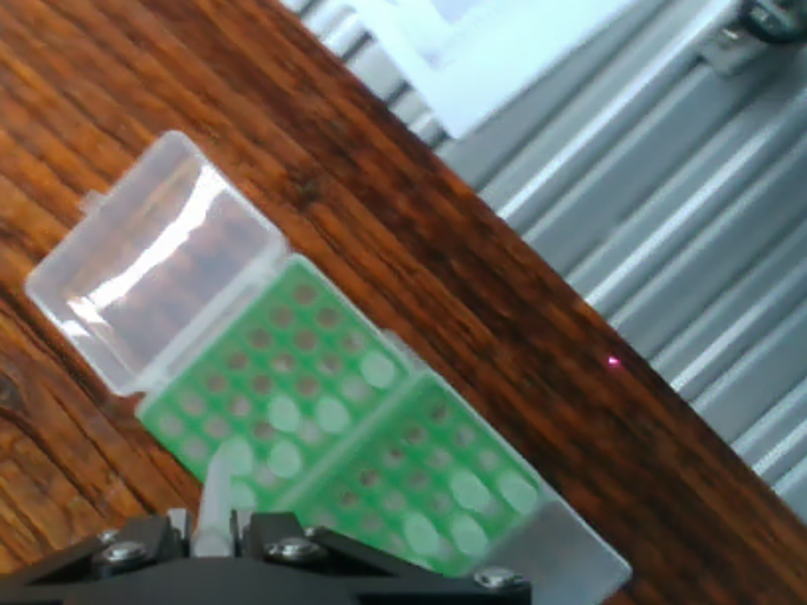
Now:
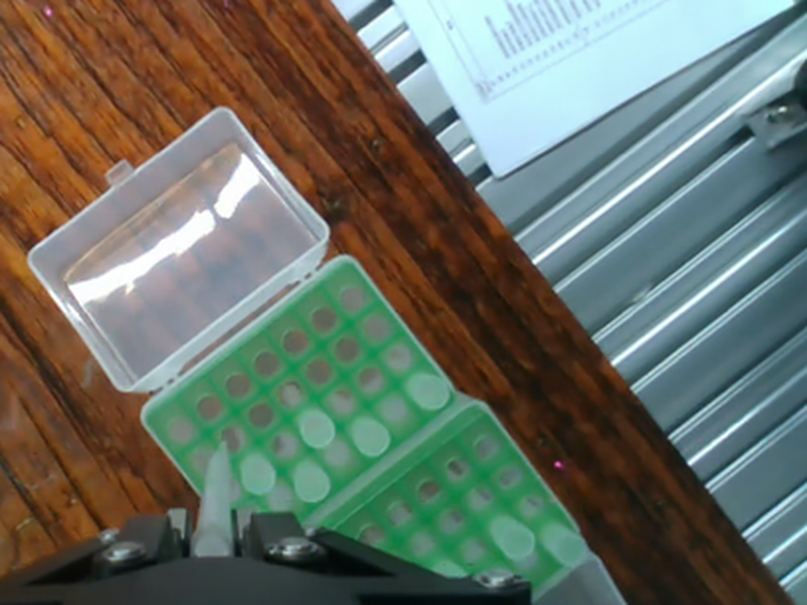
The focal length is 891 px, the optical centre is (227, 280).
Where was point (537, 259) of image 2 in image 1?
[505, 211]
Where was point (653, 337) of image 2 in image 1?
[627, 269]
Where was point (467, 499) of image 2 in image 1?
[427, 460]
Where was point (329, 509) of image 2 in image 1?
[305, 482]
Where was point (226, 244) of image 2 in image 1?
[202, 246]
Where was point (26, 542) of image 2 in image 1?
[77, 517]
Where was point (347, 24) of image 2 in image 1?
[293, 15]
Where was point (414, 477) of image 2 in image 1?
[377, 446]
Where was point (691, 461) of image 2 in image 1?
[677, 381]
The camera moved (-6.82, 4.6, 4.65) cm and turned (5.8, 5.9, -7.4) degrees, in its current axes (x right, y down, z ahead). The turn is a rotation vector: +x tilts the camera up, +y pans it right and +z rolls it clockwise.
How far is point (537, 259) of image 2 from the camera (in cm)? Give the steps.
In image 1: (505, 211)
Lens distortion: small
Corrected for the turn = (505, 211) rotated by (-5.8, -5.9, 7.4) degrees = (408, 331)
Shift in x = 408 − 537 = -129 px
Pixels from centre = 408 − 227 = 181 px
Depth = (focal length × move right − pixels from centre × move ahead) ÷ shift = (891 × (-6.82) − 181 × 4.65) ÷ (-129) = (-6076.62 − 841.65) ÷ (-129) = -6918.27 ÷ (-129) = 53.6 cm
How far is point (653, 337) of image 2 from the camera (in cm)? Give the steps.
In image 1: (627, 269)
Lens distortion: small
Corrected for the turn = (627, 269) rotated by (-5.8, -5.9, 7.4) degrees = (516, 402)
Shift in x = 516 − 653 = -137 px
Pixels from centre = 516 − 227 = 289 px
Depth = (focal length × move right − pixels from centre × move ahead) ÷ shift = (891 × (-6.82) − 289 × 4.65) ÷ (-137) = (-6076.62 − 1343.85) ÷ (-137) = -7420.47 ÷ (-137) = 54.2 cm
